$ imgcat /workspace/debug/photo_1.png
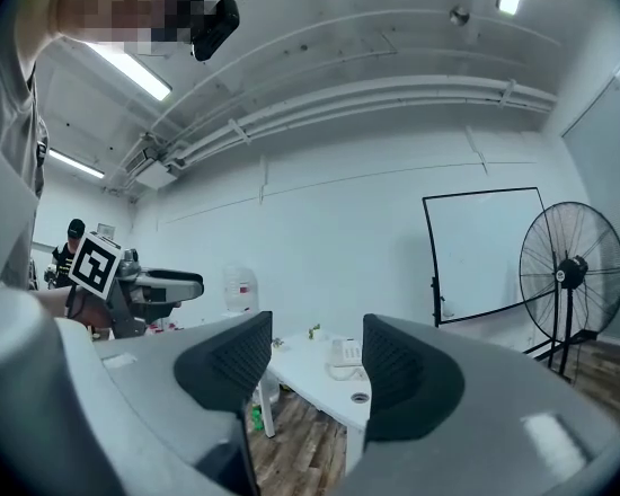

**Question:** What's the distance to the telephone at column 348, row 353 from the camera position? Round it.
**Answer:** Approx. 0.8 m.

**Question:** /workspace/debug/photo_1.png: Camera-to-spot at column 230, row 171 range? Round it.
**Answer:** Approx. 2.2 m.

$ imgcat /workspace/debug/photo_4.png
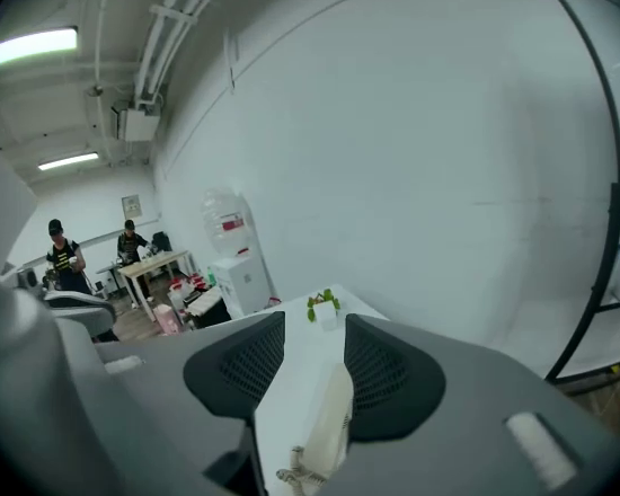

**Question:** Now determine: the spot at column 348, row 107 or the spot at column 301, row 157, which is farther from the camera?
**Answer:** The spot at column 301, row 157.

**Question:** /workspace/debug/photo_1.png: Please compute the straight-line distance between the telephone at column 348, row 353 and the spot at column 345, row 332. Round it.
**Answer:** Approx. 0.6 m.

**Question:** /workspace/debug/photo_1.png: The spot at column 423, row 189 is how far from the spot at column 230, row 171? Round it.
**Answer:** Approx. 2.4 m.

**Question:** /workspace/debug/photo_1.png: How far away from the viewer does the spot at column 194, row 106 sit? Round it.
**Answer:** Approx. 1.7 m.

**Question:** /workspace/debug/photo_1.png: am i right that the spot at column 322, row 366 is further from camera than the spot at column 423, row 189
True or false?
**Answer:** False.

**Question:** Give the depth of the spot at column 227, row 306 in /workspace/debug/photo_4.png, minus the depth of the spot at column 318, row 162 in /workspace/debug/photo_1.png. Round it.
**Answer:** -0.4 m.

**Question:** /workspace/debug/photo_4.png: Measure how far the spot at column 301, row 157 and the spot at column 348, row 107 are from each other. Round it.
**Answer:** Approx. 0.3 m.

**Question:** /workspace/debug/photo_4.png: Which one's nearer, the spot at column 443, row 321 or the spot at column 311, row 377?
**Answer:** The spot at column 311, row 377.

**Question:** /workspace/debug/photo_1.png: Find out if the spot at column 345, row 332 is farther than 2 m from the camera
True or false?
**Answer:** False.

